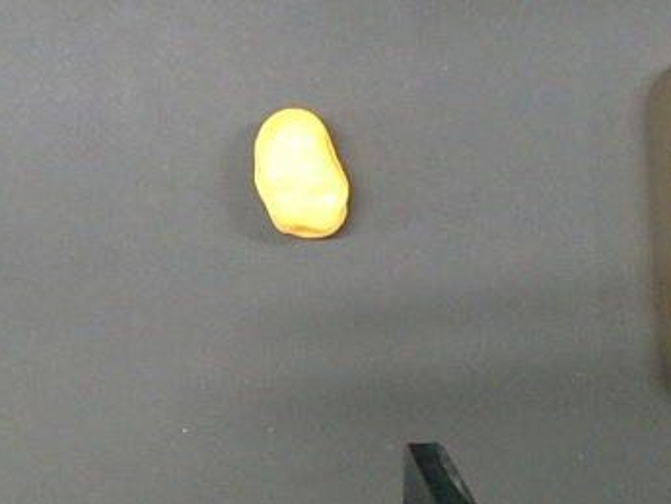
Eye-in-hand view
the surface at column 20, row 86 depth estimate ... 0.541 meters.
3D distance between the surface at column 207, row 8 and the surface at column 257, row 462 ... 0.354 meters.
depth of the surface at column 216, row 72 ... 0.554 meters.
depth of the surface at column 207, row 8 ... 0.546 meters.
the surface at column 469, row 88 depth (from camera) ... 0.573 meters.
